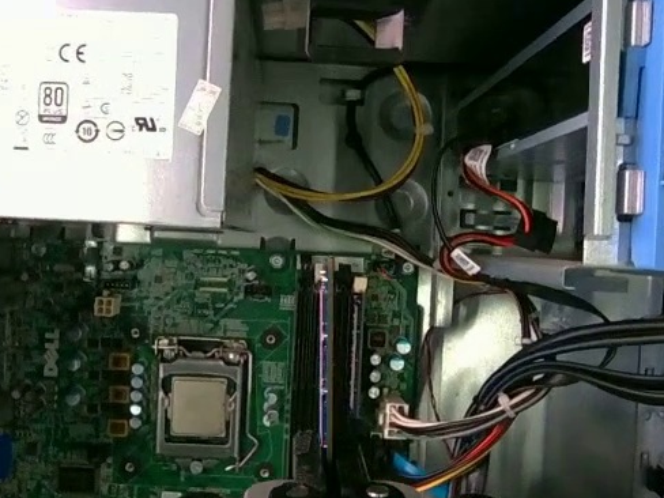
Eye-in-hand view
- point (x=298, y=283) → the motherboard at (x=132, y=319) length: 9.4 cm
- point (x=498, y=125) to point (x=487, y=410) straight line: 13.1 cm
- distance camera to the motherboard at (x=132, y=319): 29.1 cm
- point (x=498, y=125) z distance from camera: 24.4 cm
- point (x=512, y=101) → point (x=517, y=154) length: 2.5 cm
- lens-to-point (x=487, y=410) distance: 25.9 cm
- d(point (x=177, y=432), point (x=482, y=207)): 21.0 cm
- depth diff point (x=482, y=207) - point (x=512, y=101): 7.5 cm
